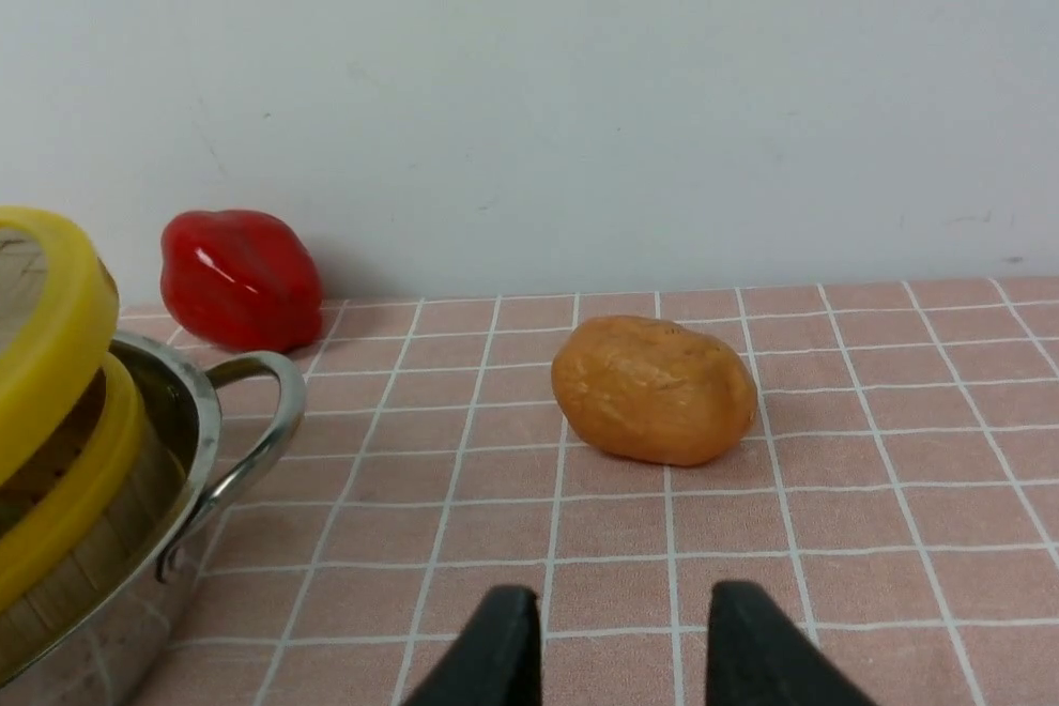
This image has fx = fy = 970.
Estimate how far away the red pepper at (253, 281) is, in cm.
51.8
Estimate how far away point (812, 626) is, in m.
0.341
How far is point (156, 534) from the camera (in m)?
0.300
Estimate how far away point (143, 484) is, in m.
0.331
